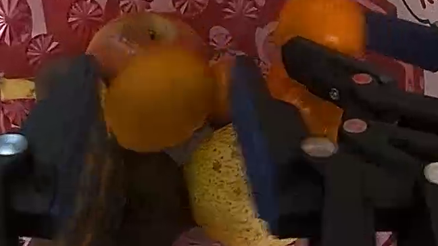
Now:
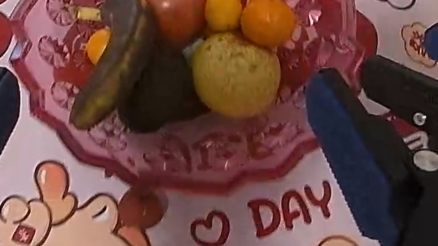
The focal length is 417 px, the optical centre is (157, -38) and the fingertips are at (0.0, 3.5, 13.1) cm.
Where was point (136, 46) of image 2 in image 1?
[99, 214]
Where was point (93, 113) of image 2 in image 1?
out of view
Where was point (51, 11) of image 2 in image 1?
out of view
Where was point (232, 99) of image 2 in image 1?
[251, 239]
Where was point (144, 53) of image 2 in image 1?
[113, 216]
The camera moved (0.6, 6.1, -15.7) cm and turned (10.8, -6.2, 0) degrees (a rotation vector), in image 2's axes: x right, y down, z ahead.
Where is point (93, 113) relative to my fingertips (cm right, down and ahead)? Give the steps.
Match in image 1: out of view, so can't triangulate
Depth ≈ 24.6 cm
Right of the camera ≈ -4.0 cm
Down from the camera ≈ 9.4 cm
Offset = (right, down, depth) − fingertips = (-4.0, 9.4, 24.6) − (0.0, 3.5, 13.1) = (-4.0, 5.9, 11.5) cm
Between the fingers? no
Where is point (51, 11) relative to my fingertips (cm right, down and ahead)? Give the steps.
Match in image 1: out of view, so can't triangulate
Depth ≈ 33.8 cm
Right of the camera ≈ -8.9 cm
Down from the camera ≈ 4.1 cm
Offset = (right, down, depth) − fingertips = (-8.9, 4.1, 33.8) − (0.0, 3.5, 13.1) = (-8.9, 0.6, 20.7) cm
Between the fingers? no
